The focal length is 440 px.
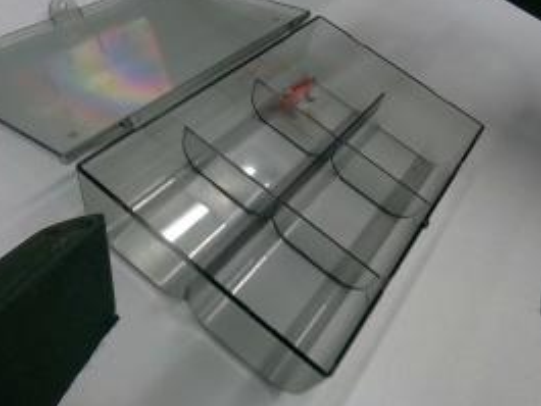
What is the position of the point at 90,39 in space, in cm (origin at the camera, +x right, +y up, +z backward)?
(-11.1, 10.2, -27.8)

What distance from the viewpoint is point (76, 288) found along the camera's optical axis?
0.243 ft

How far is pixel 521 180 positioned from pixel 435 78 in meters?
0.105

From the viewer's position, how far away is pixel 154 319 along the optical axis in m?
0.193

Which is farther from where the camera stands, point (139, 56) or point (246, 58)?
point (139, 56)

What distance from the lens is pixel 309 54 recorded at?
0.295 meters

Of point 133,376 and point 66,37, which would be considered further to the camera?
point 66,37

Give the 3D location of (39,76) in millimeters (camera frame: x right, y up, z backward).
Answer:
(-129, 71, -252)

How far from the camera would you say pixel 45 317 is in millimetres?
67

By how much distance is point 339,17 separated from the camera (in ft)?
1.199

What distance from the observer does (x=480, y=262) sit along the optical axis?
256mm

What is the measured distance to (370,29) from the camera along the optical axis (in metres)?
0.367

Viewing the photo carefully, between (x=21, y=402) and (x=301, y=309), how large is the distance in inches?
6.27

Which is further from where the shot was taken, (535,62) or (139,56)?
(535,62)

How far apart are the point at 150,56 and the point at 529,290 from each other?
27.2 centimetres

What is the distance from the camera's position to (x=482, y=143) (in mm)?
318

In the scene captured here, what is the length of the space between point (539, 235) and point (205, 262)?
0.218 meters

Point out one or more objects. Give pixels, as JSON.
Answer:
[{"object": "box", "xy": [284, 209]}]
